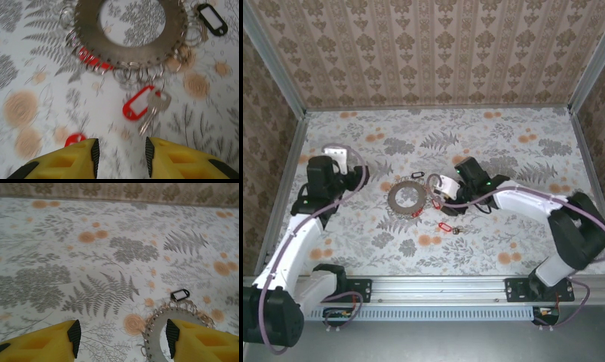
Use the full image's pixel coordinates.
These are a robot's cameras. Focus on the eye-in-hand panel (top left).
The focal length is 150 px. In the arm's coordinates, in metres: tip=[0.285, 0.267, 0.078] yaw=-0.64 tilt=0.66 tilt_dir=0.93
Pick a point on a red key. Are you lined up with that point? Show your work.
Red key: pixel (144, 106)
Going straight down, the gripper lands at: (121, 135)
Offset right in the image ≈ 0.025 m
Offset up in the image ≈ 0.031 m
Image right, in the arm's axes = (cos(yaw), sin(yaw)) = (cos(-0.64), sin(-0.64)) = (0.802, -0.597)
Image up, in the arm's axes = (-sin(yaw), cos(yaw)) = (0.597, 0.802)
Move = offset right · image right + offset up · image up = 0.025 · (0.802, -0.597) + 0.031 · (0.597, 0.802) = (0.039, 0.010) m
Target = tip + move = (0.285, 0.267) + (0.039, 0.010) = (0.324, 0.277) m
Length of the move = √(0.039² + 0.010²) = 0.040 m
Lined up (within 0.02 m)? 0.040 ≥ 0.02, so no
